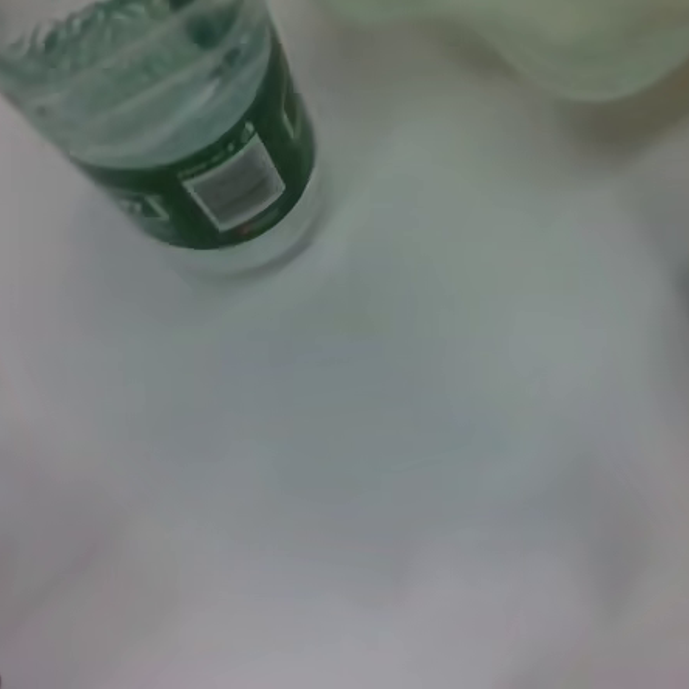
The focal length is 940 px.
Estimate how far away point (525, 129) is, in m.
0.292
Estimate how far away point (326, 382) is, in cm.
27.4
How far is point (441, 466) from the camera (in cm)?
26.3
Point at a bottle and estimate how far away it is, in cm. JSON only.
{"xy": [138, 53], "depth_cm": 18.5}
